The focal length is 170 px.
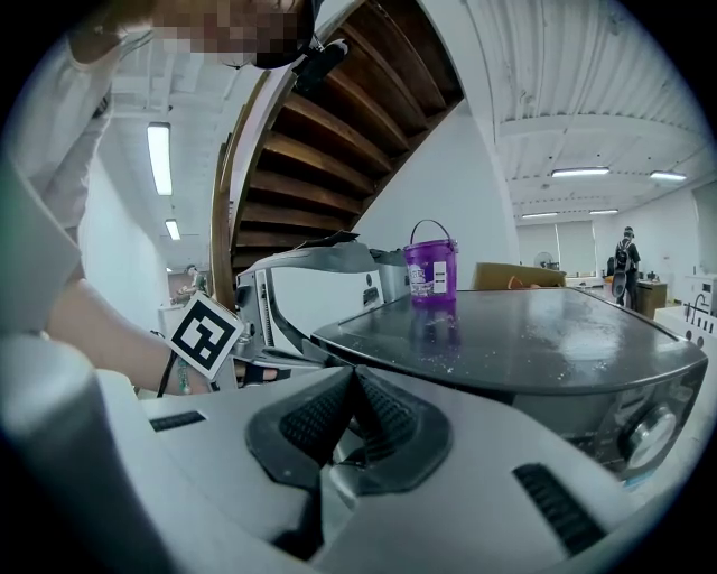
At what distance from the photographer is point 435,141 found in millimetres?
1235

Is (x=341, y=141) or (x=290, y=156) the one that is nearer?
(x=290, y=156)

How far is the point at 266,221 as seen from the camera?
4.075ft

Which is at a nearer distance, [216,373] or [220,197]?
[216,373]

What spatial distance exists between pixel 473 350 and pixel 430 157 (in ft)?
5.831

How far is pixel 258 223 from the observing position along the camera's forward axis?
126.3cm

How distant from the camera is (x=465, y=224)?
50.23 inches

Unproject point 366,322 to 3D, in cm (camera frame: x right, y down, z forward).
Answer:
(1.4, 8.0, 35.3)

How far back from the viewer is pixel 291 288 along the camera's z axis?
56.4 centimetres

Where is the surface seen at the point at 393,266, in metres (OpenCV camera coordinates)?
(0.240, -0.133, 1.194)

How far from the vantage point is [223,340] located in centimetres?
13.0

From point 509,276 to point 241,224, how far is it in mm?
1925

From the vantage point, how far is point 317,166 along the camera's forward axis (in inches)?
43.30

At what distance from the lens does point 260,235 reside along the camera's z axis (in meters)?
1.395

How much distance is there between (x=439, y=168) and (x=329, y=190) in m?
1.043

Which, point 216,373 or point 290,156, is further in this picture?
point 290,156

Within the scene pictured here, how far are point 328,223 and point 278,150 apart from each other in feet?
3.176
